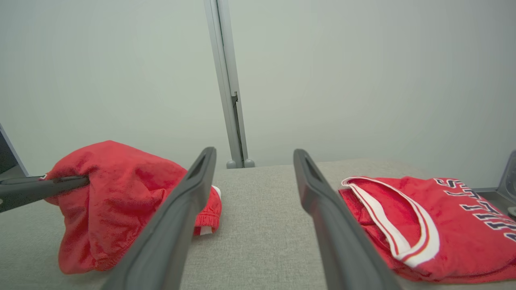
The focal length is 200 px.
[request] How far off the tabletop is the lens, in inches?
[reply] 8.3 inches
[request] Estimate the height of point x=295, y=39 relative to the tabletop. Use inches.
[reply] 10.6 inches
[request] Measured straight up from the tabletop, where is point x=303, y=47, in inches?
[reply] 9.6 inches
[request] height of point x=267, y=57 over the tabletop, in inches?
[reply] 9.0 inches
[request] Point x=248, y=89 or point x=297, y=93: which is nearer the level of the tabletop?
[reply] point x=297, y=93
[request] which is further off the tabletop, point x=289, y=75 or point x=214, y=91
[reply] point x=289, y=75
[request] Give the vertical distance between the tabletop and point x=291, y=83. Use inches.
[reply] 5.6 inches
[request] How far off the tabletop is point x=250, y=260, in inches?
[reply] 0.0 inches
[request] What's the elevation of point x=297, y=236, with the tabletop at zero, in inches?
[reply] 0.0 inches
